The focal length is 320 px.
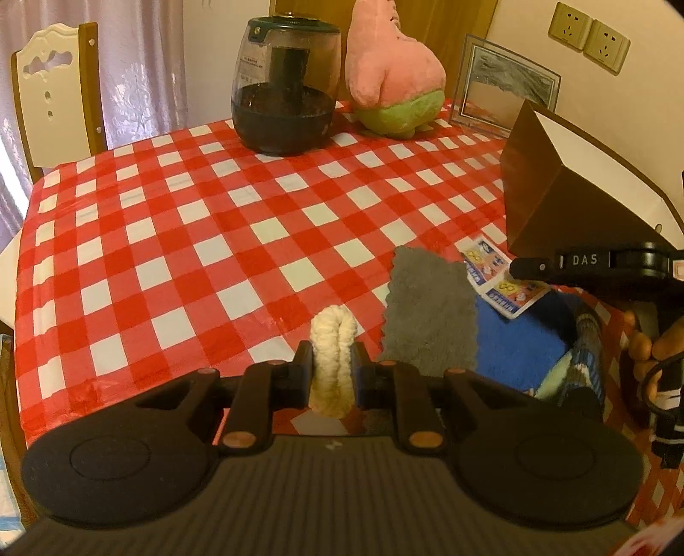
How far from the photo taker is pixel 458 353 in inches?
8.50

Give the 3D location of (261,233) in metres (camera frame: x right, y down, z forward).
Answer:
(-0.064, -0.033, 0.276)

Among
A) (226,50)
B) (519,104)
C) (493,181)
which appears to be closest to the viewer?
(493,181)

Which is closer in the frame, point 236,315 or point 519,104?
point 236,315

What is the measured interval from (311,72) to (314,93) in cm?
2.6

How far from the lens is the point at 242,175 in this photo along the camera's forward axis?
325 mm

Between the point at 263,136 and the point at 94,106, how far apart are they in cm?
51.5

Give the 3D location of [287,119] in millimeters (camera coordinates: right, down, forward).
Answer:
(-52, -166, 319)

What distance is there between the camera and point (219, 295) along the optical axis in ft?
0.751

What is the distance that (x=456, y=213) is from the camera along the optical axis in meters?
0.337

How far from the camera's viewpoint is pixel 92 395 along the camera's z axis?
0.158 metres

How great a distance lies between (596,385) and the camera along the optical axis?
0.175m

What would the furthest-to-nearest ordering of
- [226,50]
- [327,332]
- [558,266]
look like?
[226,50] > [558,266] > [327,332]

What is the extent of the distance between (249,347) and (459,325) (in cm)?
15.7

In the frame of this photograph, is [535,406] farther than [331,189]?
No

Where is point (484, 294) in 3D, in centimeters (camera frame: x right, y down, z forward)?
(13.2, 2.1, 25.8)

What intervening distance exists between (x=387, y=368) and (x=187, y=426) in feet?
0.210

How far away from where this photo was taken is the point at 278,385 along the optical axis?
9.4 centimetres

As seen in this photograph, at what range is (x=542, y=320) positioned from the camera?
9.39 inches

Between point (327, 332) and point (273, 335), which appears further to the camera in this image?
point (273, 335)

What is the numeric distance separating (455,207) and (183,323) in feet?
0.999

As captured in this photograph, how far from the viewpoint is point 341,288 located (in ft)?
0.828

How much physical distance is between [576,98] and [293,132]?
22.26 inches
